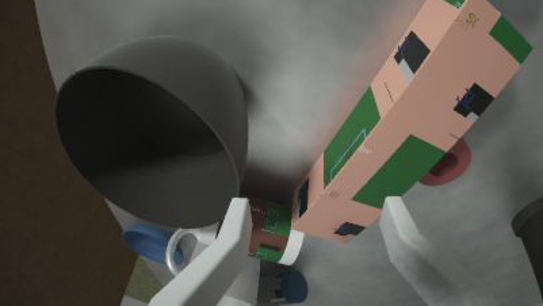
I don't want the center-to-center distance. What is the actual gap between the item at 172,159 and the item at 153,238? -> 16.0 centimetres.
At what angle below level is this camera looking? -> 47 degrees.
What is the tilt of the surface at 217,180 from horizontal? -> 80 degrees.
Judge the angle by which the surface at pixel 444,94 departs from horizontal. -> 0 degrees.
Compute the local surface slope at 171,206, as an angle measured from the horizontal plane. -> 87 degrees.
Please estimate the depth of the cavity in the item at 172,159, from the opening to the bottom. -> 8.0 centimetres.
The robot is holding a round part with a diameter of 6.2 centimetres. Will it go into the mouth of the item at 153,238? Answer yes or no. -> Yes.
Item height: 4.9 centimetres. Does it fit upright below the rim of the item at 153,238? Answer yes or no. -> No.
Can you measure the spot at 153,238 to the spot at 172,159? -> 24.1 centimetres.
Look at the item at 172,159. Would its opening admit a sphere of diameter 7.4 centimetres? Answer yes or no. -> Yes.
